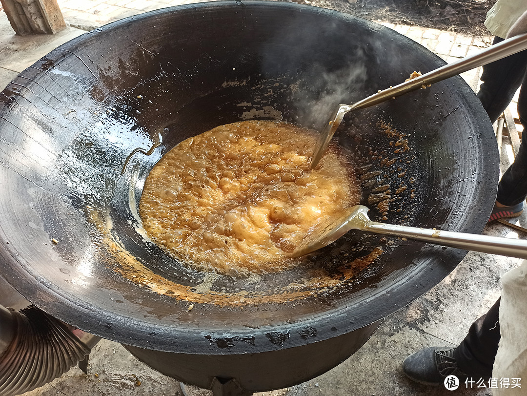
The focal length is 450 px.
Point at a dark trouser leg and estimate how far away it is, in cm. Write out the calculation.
Position in the image: (480, 345)
Endpoints: (469, 376), (500, 297)
Size in the image = sqrt((500 - 469)**2 + (376 - 297)**2) = 85 px
Real size ~ 25.3 cm
Distance = focal length * real size / size in the image = 450 * 25.3 / 85 = 133.9 cm
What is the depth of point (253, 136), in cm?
168.5
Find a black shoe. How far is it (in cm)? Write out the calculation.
Position in the image: (432, 365)
Endpoints: (402, 365), (464, 373)
Size in the image = sqrt((464 - 402)**2 + (373 - 365)**2) = 63 px
Real size ~ 19.9 cm
Distance = focal length * real size / size in the image = 450 * 19.9 / 63 = 142.1 cm
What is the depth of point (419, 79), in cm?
117.1
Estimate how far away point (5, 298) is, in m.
1.33
